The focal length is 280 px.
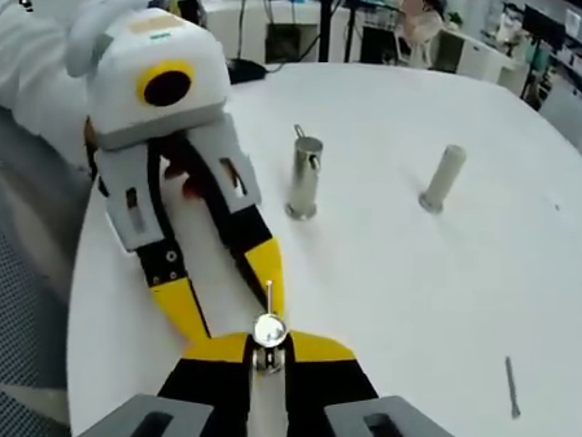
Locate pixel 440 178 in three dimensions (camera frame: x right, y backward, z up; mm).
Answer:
(131, -214, 34)

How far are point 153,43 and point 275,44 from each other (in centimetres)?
236.9

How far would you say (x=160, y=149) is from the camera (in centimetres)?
15.1

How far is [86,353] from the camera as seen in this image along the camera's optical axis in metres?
0.126

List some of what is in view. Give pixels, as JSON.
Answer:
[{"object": "cotter pin", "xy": [268, 300]}]

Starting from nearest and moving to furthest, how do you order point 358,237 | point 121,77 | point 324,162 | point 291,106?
point 121,77, point 358,237, point 324,162, point 291,106

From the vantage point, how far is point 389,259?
19.8cm

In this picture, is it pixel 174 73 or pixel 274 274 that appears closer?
pixel 174 73

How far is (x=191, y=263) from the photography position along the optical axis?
0.183 meters

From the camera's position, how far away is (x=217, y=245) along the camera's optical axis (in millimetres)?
195

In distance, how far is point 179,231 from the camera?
0.657 ft

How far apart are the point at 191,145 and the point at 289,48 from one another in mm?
2363

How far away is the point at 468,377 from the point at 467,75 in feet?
11.664

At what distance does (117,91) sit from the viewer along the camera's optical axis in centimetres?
8.8

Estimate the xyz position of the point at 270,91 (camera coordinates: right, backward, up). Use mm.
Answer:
(-28, -384, 192)

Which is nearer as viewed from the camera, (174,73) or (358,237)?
(174,73)

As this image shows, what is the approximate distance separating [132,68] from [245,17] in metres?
1.874

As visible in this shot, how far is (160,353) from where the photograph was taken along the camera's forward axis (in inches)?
5.42
